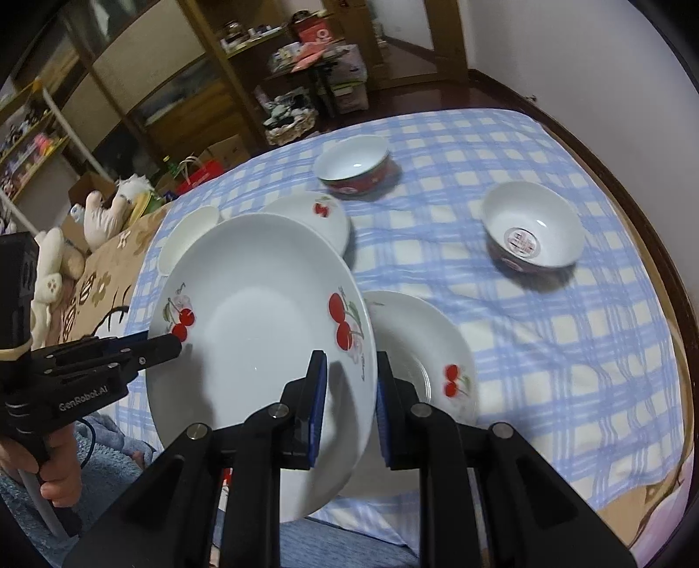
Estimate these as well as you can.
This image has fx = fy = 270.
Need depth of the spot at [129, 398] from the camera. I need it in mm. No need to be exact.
around 313 mm
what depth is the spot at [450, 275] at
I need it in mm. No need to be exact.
around 259 mm
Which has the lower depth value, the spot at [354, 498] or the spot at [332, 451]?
the spot at [332, 451]
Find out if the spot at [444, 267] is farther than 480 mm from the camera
nope
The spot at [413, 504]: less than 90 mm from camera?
nope
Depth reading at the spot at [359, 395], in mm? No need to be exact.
around 109 mm
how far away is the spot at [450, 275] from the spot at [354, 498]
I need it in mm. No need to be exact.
around 232 mm
